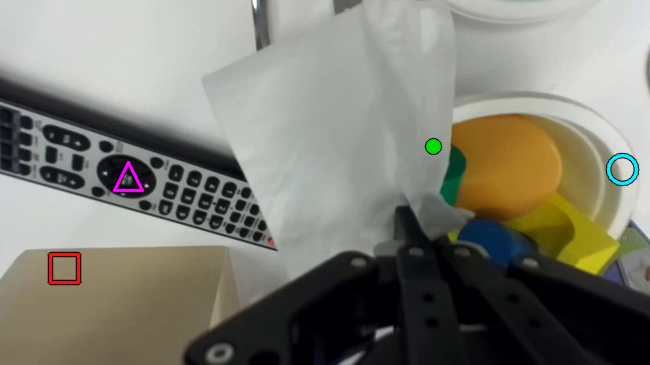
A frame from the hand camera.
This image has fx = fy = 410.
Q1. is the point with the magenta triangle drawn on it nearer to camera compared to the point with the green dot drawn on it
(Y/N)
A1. N

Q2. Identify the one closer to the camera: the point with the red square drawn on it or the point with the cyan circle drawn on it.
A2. The point with the cyan circle drawn on it

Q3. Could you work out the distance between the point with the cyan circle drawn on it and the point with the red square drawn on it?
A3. 32.5 centimetres

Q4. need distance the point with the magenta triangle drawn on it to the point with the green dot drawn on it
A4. 15.8 centimetres

